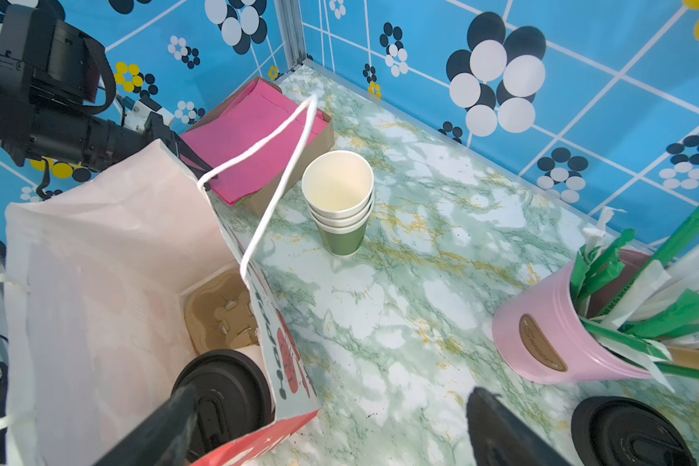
Query: If a curtain were drawn across the photo starting from the right edge, would the black lid seen at column 631, row 447 be hidden before the centre is?
Result: Yes.
Query: Sliding the pink cup seen at column 548, row 347 straight sideways out of the frame, which way is the longer trip, left or right?
Result: Left.
Query: Relative to the gripper in the camera image, which side does the pink cup seen at column 548, row 347 occupy, right or left?
Result: Right.
Query: Pulling the black lid seen at column 631, row 447 toward the side edge of the photo it's closest to: right or left?
Result: Right.
